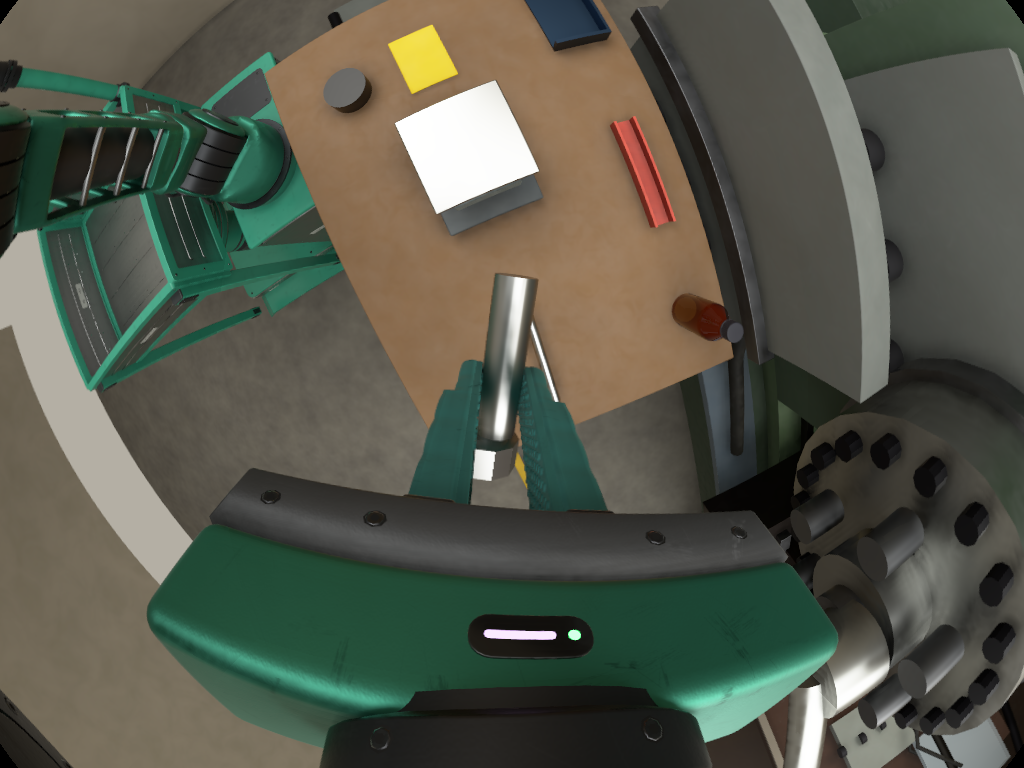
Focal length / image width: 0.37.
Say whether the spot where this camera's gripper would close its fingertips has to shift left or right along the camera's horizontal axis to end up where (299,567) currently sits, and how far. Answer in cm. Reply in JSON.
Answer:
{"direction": "left", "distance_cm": 2.9}

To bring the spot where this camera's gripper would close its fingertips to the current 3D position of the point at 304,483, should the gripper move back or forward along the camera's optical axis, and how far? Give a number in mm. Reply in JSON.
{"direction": "back", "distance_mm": 136}

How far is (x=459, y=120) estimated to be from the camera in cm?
35.5

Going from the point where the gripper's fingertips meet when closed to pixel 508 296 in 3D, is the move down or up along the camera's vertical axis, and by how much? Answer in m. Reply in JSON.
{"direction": "up", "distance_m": 0.041}

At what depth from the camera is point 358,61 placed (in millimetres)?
397

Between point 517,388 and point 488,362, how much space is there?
0.020 meters

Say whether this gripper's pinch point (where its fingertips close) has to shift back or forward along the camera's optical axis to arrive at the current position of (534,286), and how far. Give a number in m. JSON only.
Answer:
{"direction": "back", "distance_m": 0.031}

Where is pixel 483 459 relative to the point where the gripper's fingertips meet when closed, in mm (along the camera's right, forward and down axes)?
(-8, -17, 39)

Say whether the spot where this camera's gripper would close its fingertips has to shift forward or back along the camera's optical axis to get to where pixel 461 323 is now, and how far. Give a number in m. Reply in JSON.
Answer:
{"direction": "forward", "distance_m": 0.356}

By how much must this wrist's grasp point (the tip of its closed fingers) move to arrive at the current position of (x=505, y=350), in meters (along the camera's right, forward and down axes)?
(0.003, -0.025, -0.016)

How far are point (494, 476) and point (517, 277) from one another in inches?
4.03

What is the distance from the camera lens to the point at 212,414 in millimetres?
1577

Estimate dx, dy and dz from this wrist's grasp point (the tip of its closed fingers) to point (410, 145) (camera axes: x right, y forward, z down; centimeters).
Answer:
(-11.1, 15.6, -27.5)

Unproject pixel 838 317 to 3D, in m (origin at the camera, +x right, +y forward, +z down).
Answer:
(0.418, 0.350, -0.085)

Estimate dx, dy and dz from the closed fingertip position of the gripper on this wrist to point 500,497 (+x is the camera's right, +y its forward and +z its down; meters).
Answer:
(-0.050, 1.575, 0.553)

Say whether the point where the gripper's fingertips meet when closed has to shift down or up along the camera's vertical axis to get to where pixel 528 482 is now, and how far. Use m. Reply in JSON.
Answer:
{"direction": "down", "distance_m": 0.037}

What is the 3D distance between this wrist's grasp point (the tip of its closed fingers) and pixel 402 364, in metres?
0.415

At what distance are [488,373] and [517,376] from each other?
0.015 meters

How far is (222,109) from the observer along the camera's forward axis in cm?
47.3

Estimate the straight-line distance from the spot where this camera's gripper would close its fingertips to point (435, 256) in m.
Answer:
0.383
